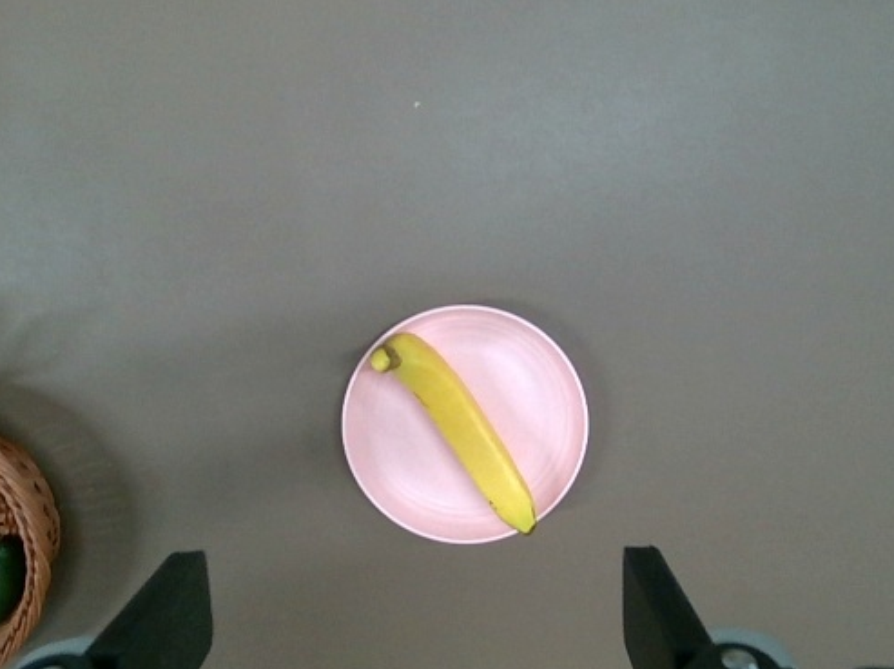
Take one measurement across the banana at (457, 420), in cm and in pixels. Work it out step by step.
Actual span ≈ 17.6 cm
Edges: (388, 339), (533, 511)
Span in the image = √((533 - 388)² + (511 - 339)²) = 225 px
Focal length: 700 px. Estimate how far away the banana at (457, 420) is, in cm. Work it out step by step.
Distance from the camera = focal length × actual span / span in the image = 700 × 17.6 / 225 = 54.8 cm
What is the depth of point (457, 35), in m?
0.54
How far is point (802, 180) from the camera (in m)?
0.55
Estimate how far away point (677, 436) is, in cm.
57.9
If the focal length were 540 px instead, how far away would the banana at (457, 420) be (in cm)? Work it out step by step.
Distance from the camera = focal length × actual span / span in the image = 540 × 17.6 / 225 = 42.2 cm
